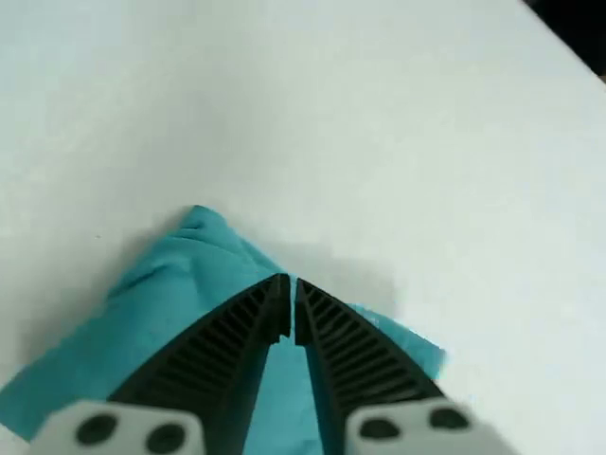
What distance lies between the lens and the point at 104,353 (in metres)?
0.20

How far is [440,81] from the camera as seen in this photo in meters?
0.26

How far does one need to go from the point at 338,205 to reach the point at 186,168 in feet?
0.28

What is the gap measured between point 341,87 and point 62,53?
15.5 cm

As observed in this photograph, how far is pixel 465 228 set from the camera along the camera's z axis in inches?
9.58

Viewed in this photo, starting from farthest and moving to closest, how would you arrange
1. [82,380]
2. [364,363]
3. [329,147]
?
[329,147] > [82,380] > [364,363]

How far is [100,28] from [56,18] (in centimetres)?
2.5

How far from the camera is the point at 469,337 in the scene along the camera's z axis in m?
0.23

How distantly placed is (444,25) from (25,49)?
24.2cm

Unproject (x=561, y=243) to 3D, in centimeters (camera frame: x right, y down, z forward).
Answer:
(14.4, 0.9, 24.8)

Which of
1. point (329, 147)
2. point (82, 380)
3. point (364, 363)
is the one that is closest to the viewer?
point (364, 363)

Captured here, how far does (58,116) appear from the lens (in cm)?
22.7

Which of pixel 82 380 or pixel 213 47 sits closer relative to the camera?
pixel 82 380

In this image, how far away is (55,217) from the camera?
0.713 feet

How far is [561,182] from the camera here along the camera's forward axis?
0.839ft

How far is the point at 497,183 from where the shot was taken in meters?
0.25

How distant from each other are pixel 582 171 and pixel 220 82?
0.22 metres

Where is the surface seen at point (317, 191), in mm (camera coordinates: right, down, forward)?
(2, -20, 237)

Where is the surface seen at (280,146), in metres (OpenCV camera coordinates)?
(-0.018, -0.046, 0.239)

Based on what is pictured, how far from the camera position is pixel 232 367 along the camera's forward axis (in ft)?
0.30

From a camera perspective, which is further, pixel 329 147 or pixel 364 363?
pixel 329 147

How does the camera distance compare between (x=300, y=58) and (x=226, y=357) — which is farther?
(x=300, y=58)

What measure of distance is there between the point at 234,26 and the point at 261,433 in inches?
8.74
